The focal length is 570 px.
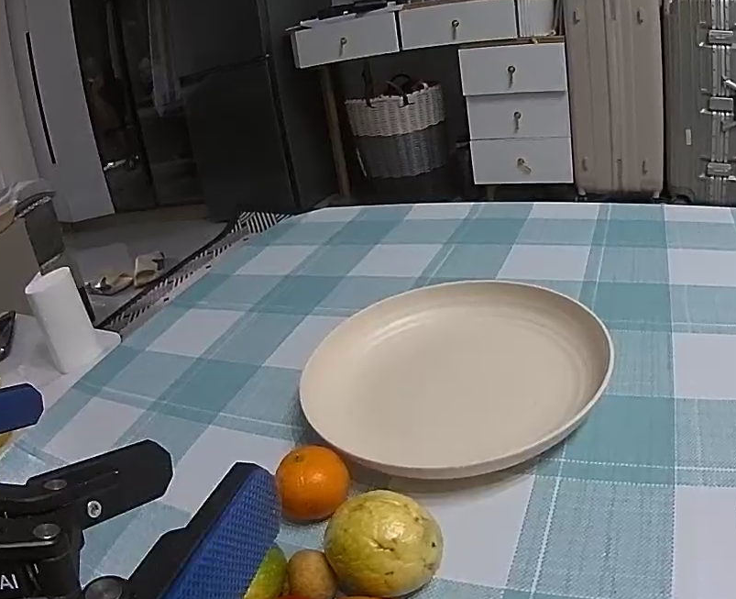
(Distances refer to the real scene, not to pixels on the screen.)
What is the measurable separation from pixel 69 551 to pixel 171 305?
56.4 centimetres

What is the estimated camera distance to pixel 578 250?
55.0 cm

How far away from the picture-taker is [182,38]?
2.453 meters

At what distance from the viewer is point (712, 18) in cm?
148.8

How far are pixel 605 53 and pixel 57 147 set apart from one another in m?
3.290

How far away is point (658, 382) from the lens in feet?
1.142

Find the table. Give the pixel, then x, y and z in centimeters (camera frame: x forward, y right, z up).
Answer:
(715, 326), at (38.9, 27.6, -2.1)

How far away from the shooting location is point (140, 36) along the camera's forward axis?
8.741 feet

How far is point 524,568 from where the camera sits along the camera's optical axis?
25.5 cm

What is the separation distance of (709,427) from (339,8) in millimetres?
2292

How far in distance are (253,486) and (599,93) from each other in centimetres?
207.5

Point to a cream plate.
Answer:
(455, 378)

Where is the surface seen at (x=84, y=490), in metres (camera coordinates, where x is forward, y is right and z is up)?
(0.129, -0.077, -0.047)

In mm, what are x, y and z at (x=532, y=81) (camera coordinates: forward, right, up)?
(1914, 577, 817)

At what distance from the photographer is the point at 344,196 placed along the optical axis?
2.519 metres

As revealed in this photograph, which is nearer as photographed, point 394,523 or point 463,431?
point 394,523

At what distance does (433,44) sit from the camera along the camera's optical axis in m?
1.984

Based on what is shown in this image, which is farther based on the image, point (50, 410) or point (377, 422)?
point (50, 410)

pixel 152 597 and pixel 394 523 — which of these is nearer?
pixel 152 597
